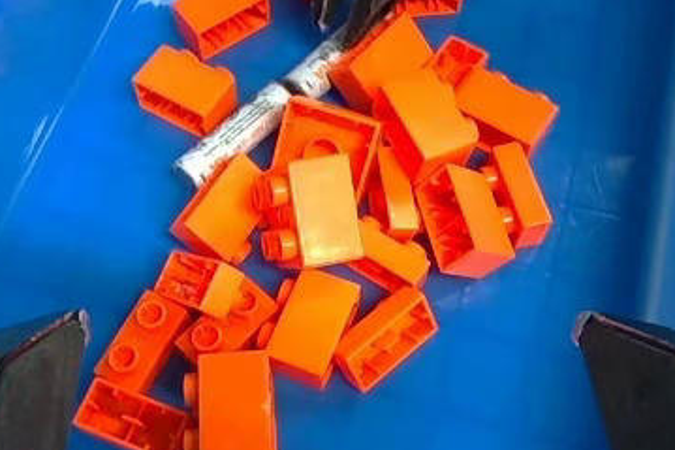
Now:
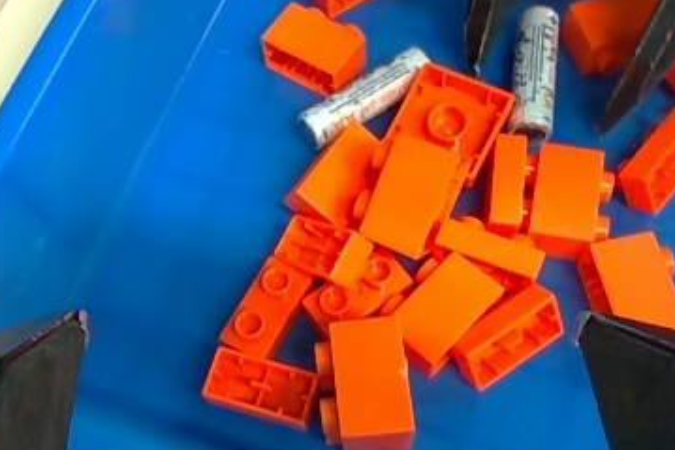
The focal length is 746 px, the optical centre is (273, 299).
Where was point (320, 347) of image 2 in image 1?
[189, 378]
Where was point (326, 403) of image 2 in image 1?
[189, 435]
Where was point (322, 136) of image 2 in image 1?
[199, 179]
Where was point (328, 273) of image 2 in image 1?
[198, 306]
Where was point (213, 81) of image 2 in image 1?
[88, 123]
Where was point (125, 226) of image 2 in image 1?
out of view
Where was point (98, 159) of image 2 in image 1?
out of view
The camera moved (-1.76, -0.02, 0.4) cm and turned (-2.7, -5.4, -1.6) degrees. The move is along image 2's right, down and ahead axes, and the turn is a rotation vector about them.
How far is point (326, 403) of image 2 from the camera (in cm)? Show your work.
Same point in image 1: (189, 435)
Lens distortion: small
With the camera's turn undone = (189, 435) rotated by (2.7, 5.4, 1.6) degrees = (257, 397)
Parallax in x = 257 − 326 = -69 px
Pixels from centre = 257 − 273 = -16 px
Depth = (focal length × move right − pixels from centre × move ahead) ÷ parallax = (746 × (-1.76) − (-16) × 0.4) ÷ (-69) = (-1312.96 − (-6.4)) ÷ (-69) = -1306.56 ÷ (-69) = 18.9 cm
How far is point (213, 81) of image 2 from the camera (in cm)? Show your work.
Same point in image 1: (88, 123)
Lens distortion: small
With the camera's turn undone = (88, 123) rotated by (2.7, 5.4, 1.6) degrees = (165, 85)
Parallax in x = 165 − 213 = -48 px
Pixels from centre = 165 − 273 = -108 px
Depth = (focal length × move right − pixels from centre × move ahead) ÷ parallax = (746 × (-1.76) − (-108) × 0.4) ÷ (-48) = (-1312.96 − (-43.2)) ÷ (-48) = -1269.76 ÷ (-48) = 26.5 cm
